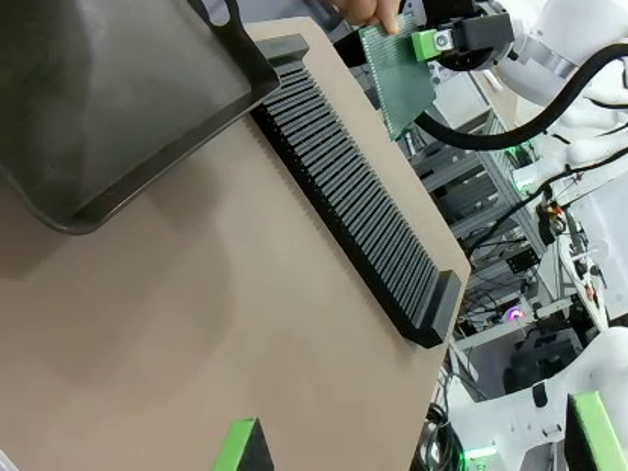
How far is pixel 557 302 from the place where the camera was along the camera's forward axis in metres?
2.63

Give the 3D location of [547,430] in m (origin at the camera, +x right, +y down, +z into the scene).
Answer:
(0.409, 0.345, 0.867)

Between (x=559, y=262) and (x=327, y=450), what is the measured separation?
2.25m

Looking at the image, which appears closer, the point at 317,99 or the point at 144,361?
the point at 144,361

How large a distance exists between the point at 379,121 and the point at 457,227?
5.455 feet

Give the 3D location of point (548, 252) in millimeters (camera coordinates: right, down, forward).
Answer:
(1147, 74, 2526)

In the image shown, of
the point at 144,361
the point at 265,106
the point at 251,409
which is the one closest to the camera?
the point at 144,361

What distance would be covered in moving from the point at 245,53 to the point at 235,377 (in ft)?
1.17

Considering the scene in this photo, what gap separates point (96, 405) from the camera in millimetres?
369

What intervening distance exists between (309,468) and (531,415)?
0.55m

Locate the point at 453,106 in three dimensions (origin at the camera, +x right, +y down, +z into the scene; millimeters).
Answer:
(1010, -956, 3883)

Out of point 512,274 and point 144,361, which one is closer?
point 144,361

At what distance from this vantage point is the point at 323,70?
0.92 metres

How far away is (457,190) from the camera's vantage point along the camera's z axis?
277.2 centimetres

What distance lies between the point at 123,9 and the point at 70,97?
145 mm

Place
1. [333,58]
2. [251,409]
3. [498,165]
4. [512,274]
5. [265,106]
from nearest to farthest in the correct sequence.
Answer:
[251,409] < [265,106] < [333,58] < [498,165] < [512,274]

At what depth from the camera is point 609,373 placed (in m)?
0.83

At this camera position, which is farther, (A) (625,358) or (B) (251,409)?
(A) (625,358)

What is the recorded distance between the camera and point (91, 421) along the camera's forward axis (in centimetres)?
36.0

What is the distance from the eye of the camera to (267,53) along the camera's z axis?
0.73 metres

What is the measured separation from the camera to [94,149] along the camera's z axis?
41.7 centimetres

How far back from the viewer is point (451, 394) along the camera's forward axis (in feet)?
3.43

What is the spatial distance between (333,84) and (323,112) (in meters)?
0.12
